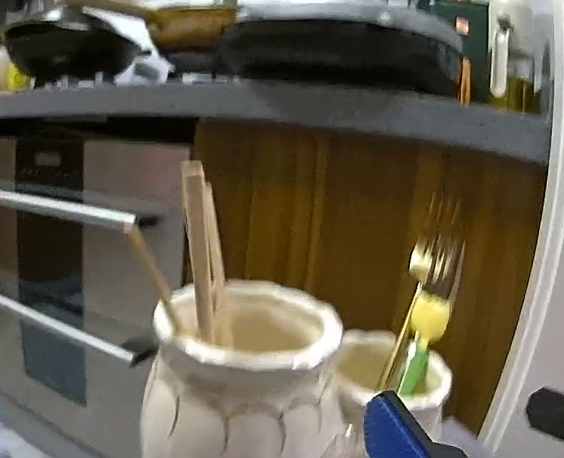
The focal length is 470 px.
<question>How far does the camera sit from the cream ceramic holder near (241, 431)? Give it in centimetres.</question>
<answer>17.3 centimetres</answer>
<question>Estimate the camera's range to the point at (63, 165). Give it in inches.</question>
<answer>27.7 inches</answer>
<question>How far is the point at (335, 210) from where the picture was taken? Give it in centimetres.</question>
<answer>54.6 centimetres</answer>
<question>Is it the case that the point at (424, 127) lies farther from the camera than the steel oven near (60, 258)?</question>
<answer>no</answer>
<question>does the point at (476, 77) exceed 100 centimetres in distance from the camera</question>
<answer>no</answer>
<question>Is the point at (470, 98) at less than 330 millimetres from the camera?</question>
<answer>no</answer>
